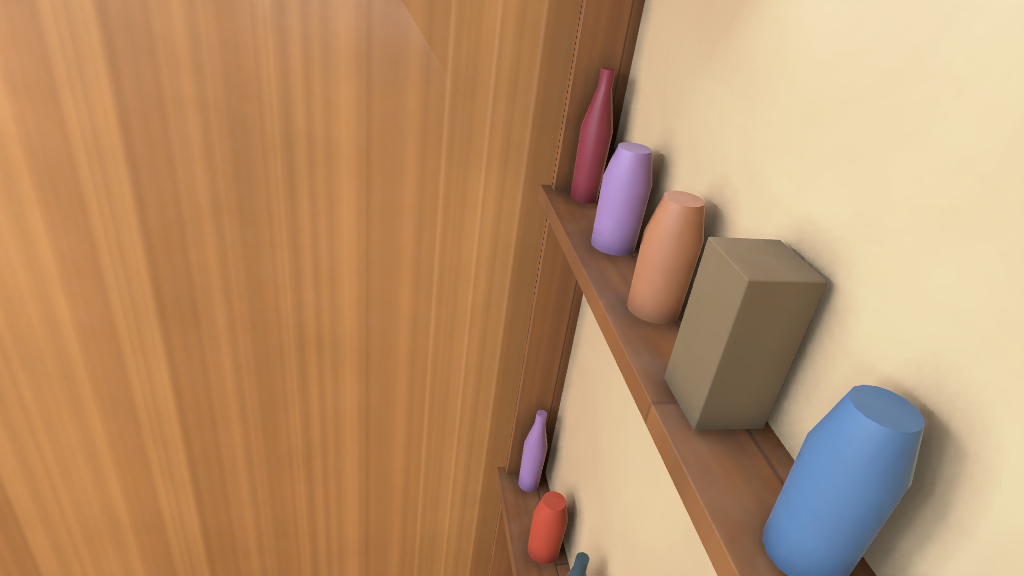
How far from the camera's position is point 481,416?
1562mm

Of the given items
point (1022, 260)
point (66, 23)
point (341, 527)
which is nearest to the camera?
point (1022, 260)

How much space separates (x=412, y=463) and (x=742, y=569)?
121.7cm

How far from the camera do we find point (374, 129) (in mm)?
1148

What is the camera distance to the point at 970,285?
434mm

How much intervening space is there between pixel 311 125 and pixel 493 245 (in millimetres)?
426

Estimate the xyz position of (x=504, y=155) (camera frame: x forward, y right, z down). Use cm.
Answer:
(121.3, -1.5, -25.8)

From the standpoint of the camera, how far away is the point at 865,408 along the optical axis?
43.8 centimetres

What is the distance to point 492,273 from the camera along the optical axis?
1349 millimetres

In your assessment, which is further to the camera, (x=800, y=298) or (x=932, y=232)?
(x=800, y=298)

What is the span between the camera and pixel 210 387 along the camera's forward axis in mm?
1390

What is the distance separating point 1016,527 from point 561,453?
42.25 inches

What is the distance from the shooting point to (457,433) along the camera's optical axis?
1.58m

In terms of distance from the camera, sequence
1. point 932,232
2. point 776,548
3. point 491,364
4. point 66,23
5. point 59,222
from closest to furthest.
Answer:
point 932,232 < point 776,548 < point 66,23 < point 59,222 < point 491,364

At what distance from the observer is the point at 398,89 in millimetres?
1118

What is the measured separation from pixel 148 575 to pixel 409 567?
696mm

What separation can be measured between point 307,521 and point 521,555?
2.122 feet

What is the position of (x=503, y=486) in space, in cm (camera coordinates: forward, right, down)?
(151.2, -2.1, 48.2)

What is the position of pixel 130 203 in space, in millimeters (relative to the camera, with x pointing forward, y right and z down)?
(1150, -704, -156)

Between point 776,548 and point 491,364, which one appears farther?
point 491,364

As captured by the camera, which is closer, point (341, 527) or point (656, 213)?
point (656, 213)

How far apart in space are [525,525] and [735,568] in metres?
0.99

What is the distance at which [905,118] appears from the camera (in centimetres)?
49.2
